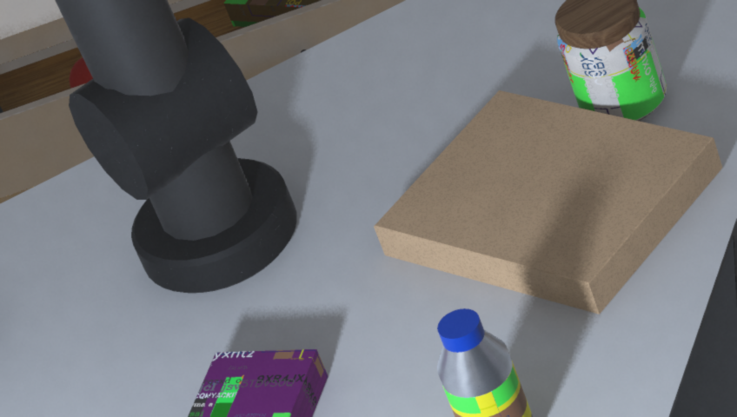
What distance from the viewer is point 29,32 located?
3219 millimetres

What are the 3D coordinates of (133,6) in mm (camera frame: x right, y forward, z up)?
(-175, 2188, 150)

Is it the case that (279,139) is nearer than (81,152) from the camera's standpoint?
Yes

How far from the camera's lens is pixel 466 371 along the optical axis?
201.1 cm

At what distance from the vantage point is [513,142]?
228.8 cm

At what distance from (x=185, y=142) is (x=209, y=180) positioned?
5.3cm

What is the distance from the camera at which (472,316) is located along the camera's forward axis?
79.22 inches

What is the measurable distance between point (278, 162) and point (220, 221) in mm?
131

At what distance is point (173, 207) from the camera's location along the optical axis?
7.522 feet

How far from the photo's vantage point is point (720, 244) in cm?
216.9

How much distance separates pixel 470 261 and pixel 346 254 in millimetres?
129

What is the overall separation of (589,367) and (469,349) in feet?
0.452

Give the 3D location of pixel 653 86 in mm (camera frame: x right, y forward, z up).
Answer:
(222, 2299, 95)

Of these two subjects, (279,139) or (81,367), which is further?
(279,139)

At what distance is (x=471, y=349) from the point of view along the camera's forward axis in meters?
2.008

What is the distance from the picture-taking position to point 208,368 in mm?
2240

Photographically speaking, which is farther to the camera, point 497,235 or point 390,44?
point 390,44
